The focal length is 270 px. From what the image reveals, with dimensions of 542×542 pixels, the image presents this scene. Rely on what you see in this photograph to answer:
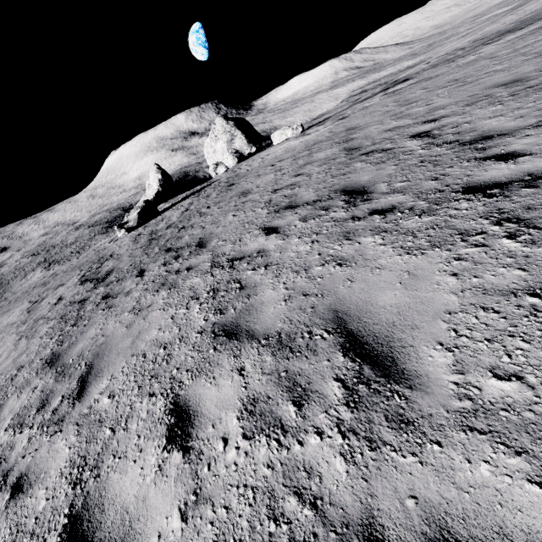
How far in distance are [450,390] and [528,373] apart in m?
0.49

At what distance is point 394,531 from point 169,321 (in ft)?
12.6

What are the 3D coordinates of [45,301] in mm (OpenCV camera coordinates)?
(-8549, 1171, 10266)

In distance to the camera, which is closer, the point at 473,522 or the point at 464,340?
the point at 473,522

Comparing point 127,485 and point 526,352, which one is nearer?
point 526,352

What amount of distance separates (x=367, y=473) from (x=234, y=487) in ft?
3.21

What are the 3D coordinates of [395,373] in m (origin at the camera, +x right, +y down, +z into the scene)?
(0.99, 0.82, 2.17)

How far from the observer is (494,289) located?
94.9 inches

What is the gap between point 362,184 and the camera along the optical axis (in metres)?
5.88

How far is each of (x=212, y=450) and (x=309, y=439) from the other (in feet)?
2.87

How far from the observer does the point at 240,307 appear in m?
3.88

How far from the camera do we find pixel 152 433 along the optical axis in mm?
2729

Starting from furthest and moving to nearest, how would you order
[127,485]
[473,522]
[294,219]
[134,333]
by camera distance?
[294,219] > [134,333] > [127,485] > [473,522]

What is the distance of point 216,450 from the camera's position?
2.29 m

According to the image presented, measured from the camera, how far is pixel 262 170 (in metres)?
13.6

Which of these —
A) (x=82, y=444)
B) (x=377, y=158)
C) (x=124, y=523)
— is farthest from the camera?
(x=377, y=158)

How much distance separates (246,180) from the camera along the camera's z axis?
1316cm

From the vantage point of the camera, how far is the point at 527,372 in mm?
1811

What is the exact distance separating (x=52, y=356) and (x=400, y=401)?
6.30 m

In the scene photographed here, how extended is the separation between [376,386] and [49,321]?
8883 mm

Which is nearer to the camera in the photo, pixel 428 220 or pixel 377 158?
pixel 428 220

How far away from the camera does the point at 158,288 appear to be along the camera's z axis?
5984 mm

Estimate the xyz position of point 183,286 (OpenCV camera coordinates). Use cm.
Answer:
(-176, 32, 545)
